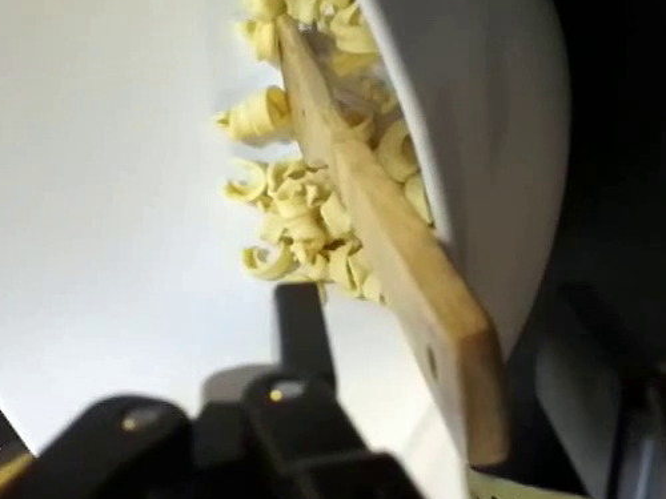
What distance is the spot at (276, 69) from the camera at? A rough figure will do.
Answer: 42 cm
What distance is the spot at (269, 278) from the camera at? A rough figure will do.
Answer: 42 cm
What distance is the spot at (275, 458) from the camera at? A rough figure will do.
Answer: 11 cm
